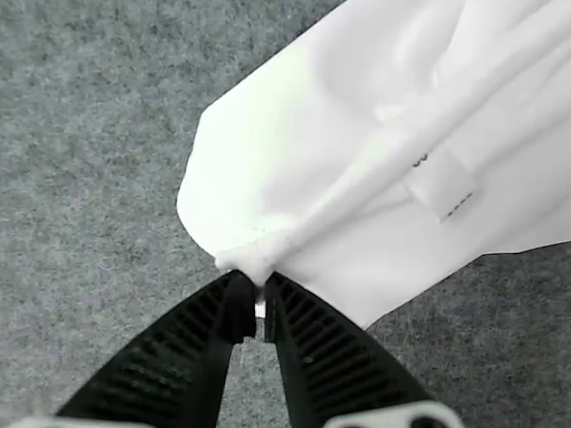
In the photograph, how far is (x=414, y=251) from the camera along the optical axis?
15.9 cm

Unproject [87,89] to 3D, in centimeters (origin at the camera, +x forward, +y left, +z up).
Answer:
(15.3, 6.5, 4.1)

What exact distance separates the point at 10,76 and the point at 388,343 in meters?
0.164

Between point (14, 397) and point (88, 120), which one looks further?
point (14, 397)

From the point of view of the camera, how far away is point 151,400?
0.272 feet

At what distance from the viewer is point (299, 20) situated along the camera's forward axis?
0.486 feet

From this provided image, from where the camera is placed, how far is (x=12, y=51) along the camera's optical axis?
149 millimetres

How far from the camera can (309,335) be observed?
0.339 ft

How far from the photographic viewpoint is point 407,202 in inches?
5.97

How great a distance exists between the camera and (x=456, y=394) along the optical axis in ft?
0.622

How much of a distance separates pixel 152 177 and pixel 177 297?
0.046 meters

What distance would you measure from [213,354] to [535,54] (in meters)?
0.123

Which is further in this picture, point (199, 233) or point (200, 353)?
point (199, 233)

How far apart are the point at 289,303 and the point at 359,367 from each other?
29 mm

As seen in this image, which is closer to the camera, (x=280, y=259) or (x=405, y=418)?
(x=405, y=418)

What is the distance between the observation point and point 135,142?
0.158 metres

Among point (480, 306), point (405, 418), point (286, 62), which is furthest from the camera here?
point (480, 306)

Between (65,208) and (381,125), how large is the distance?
0.112 metres

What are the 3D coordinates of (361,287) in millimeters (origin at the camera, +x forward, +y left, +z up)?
(162, -26, -25)

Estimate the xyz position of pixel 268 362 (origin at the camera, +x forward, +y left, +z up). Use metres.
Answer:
(0.184, 0.006, -0.058)

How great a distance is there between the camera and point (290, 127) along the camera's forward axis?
0.146m

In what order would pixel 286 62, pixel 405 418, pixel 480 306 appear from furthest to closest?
pixel 480 306 → pixel 286 62 → pixel 405 418
